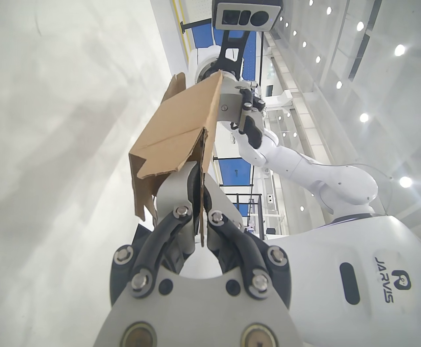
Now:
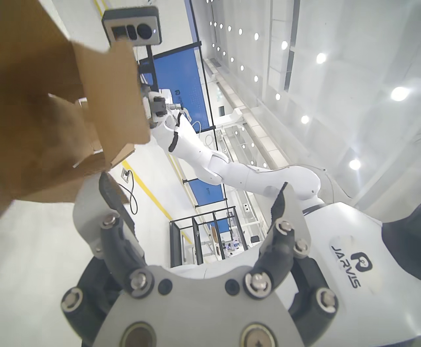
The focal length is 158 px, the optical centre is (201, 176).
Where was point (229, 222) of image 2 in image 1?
[249, 209]
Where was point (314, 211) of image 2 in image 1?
[364, 218]
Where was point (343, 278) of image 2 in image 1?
[378, 290]
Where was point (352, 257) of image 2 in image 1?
[393, 273]
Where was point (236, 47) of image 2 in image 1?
[303, 19]
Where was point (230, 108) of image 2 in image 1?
[279, 89]
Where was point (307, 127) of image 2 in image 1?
[364, 126]
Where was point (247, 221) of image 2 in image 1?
[267, 212]
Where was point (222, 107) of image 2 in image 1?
[271, 86]
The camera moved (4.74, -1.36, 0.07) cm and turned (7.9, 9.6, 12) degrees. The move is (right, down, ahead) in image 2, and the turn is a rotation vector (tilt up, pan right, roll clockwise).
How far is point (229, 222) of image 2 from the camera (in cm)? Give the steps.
Match in image 1: (249, 209)
Lens distortion: small
Corrected for the turn = (249, 209) rotated by (-7.9, -9.6, -12) degrees = (230, 223)
Disparity in x = 230 - 229 = 1 px, too small to triangulate
Depth ≈ 343.7 cm
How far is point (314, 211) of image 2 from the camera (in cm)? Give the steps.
Match in image 1: (364, 218)
Lens distortion: too large to triangulate
Depth ≈ 36.5 cm
